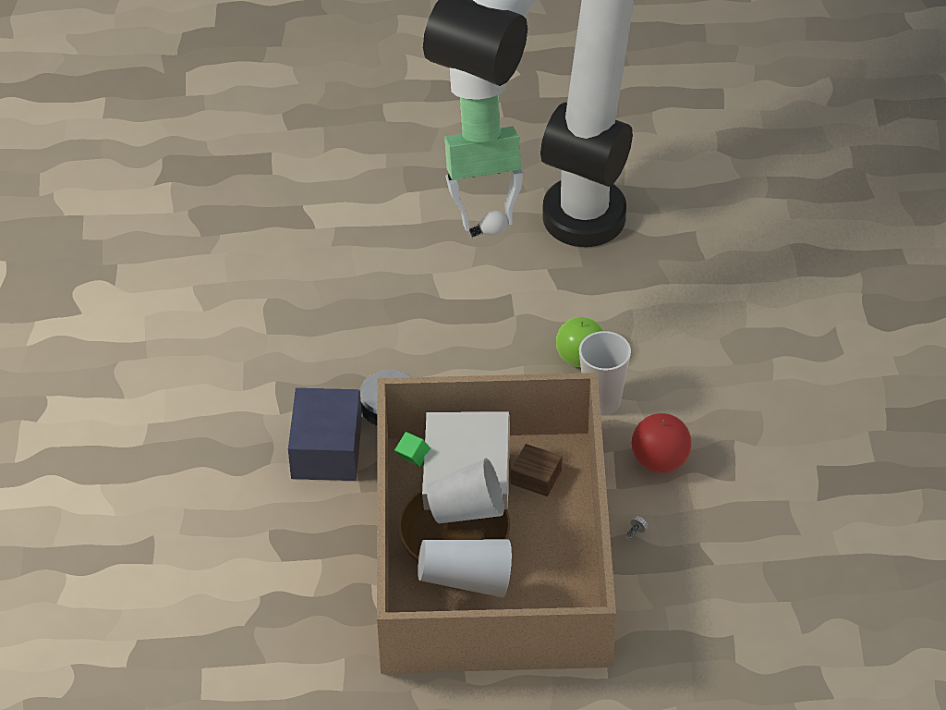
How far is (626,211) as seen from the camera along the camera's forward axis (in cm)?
369.8

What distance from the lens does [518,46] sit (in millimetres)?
3174

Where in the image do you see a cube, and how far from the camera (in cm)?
(412, 448), 325.0 cm

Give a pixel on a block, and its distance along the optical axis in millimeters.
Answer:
[536,470], 3323 millimeters

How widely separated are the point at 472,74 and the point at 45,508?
836mm

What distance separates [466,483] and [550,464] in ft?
0.67

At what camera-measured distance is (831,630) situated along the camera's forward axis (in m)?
3.18

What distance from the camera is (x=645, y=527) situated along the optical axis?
3.28 meters

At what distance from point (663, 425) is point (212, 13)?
1.18 meters

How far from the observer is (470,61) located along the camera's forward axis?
313.3 cm

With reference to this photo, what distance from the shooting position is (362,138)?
149.99 inches

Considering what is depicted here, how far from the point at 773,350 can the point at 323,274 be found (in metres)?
0.67

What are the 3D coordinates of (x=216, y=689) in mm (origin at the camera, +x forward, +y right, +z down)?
(3134, -329, 429)

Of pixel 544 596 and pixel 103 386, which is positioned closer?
pixel 544 596

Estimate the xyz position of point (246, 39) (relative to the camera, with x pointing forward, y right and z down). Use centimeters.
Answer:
(396.7, -36.9, -51.3)

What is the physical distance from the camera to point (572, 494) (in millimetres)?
3335

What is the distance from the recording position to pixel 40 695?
10.271ft

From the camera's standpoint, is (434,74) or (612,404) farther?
(434,74)
